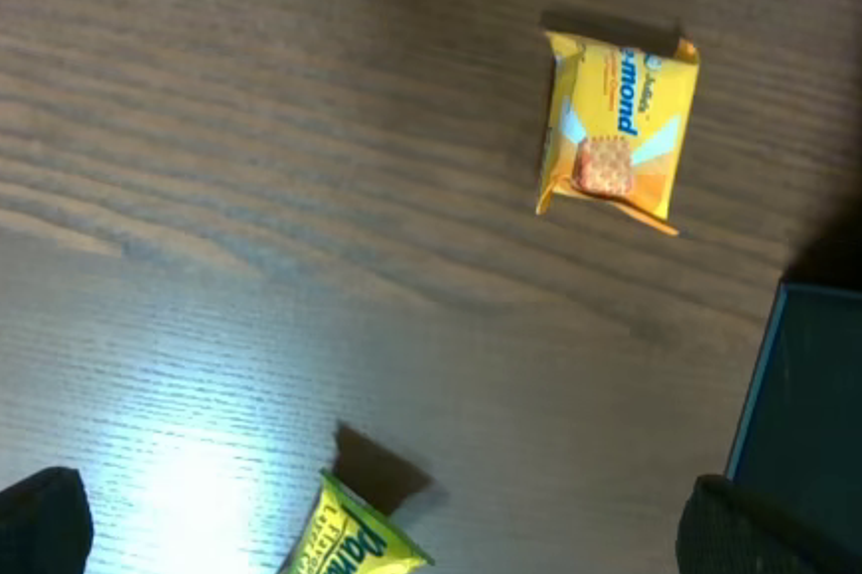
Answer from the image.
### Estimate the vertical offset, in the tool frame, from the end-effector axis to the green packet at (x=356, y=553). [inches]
down 5.2 inches

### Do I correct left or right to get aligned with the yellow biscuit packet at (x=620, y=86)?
right

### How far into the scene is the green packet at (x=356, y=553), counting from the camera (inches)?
9.8 inches

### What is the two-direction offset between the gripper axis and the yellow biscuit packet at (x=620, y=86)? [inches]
right 3.6 inches / up 1.2 inches

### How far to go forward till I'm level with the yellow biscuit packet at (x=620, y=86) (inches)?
7.1 inches

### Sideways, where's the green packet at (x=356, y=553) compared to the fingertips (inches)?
left 0.3 inches

